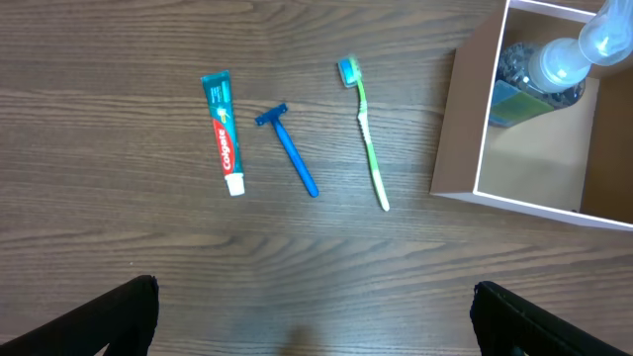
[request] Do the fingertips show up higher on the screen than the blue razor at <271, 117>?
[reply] No.
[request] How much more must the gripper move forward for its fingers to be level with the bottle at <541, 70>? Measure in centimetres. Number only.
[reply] 19.4
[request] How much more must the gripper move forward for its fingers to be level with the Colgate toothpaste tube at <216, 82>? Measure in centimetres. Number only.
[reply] 31.6
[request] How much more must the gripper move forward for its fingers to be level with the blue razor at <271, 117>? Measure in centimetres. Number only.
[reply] 29.4
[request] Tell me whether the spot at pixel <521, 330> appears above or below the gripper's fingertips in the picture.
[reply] Below.
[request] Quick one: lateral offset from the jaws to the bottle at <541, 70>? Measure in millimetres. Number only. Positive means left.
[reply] -178
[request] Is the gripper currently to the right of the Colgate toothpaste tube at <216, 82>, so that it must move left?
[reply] Yes.
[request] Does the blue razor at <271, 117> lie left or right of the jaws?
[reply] left
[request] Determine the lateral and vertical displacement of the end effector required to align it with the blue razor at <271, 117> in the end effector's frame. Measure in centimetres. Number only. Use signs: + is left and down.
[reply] (5.3, 2.8)
